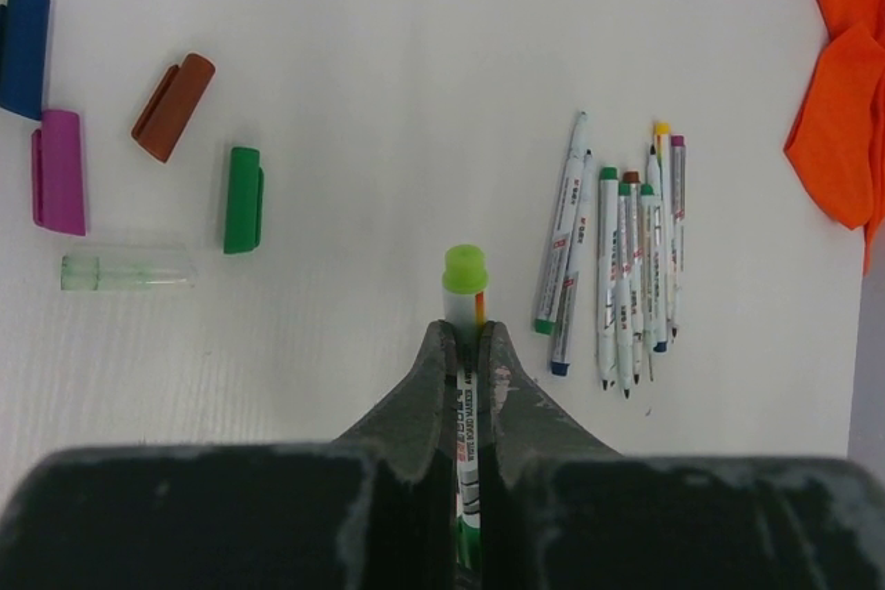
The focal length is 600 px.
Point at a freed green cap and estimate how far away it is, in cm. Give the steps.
Location: (467, 278)
Opposite edges: (465, 245), (465, 293)
Apparent size = 293 - 245 = 48 px
Physical size ~ 1.1 cm
Depth = focal length * physical size / apparent size = 600 * 1.1 / 48 = 13.8 cm
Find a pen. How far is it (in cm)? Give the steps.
Location: (573, 172)
Opposite edges: (541, 334), (586, 114)
Apparent size = sqrt((586 - 541)**2 + (334 - 114)**2) = 225 px
Physical size ~ 12.9 cm
Depth = focal length * physical size / apparent size = 600 * 12.9 / 225 = 34.4 cm
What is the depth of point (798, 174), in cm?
50.6
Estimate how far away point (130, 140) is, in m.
0.22
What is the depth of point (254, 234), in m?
0.24
